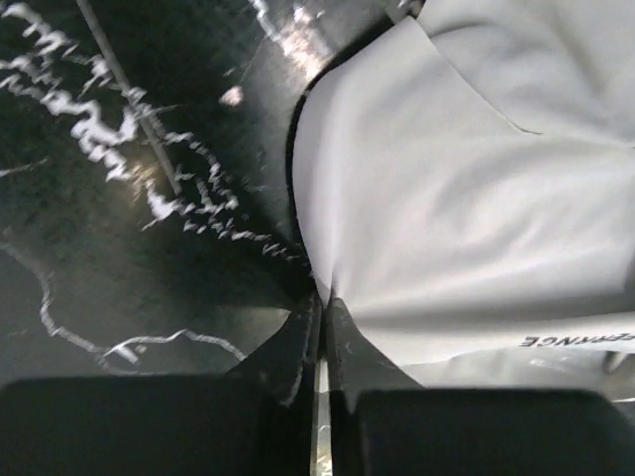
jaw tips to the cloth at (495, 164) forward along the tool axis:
3 cm
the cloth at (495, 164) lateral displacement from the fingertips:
right: 5 cm
